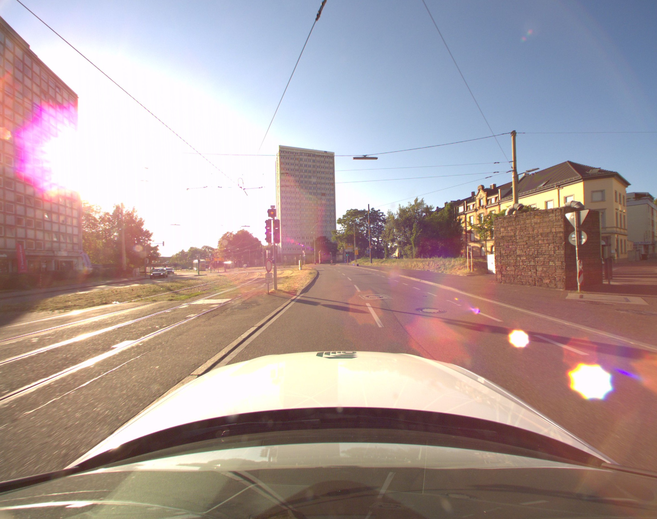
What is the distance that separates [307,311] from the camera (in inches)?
290

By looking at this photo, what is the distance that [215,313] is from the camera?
734 centimetres

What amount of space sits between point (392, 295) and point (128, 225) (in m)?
68.7

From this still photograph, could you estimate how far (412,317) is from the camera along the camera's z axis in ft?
21.2

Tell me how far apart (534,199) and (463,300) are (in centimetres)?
4337

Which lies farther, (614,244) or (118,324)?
(614,244)

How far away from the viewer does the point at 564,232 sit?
10.4 m

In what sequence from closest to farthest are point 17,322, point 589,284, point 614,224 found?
point 17,322, point 589,284, point 614,224

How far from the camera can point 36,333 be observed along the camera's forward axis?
5.62 meters

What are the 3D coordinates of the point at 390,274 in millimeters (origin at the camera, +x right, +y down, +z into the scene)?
(5459, 1497, 23329)

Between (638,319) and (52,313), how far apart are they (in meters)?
17.0

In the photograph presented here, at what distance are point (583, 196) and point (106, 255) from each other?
89.0 m

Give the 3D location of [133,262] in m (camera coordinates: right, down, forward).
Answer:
(-45.95, 1.00, 56.52)

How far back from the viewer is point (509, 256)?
1248cm

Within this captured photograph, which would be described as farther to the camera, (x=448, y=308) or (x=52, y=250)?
(x=52, y=250)

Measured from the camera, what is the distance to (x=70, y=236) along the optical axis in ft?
134

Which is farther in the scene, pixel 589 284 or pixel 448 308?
pixel 589 284

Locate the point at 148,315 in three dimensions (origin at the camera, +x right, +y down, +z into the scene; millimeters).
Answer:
(-5367, 1659, 7166)

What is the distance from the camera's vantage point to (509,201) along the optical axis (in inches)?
1753

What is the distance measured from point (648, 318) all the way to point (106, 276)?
161ft

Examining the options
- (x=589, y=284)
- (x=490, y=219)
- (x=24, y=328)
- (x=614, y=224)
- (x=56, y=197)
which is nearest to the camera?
(x=24, y=328)

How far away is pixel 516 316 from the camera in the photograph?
6.31 m

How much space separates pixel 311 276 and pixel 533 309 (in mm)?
16768
